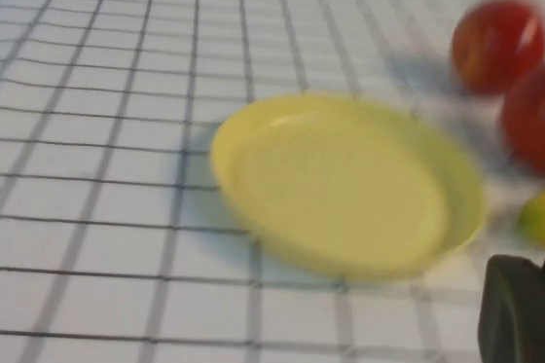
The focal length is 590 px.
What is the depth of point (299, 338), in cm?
28.1
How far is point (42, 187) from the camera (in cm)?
36.0
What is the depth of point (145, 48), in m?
0.525
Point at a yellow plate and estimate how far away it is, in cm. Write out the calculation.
Pixel: (345, 182)
Edge pixels: (209, 155), (483, 219)
Span in the image = √((483 - 209)² + (219 - 155)²) = 281 px
Physical span ≈ 16.9 cm
Distance = focal length × physical span / span in the image = 590 × 16.9 / 281 = 35.5 cm
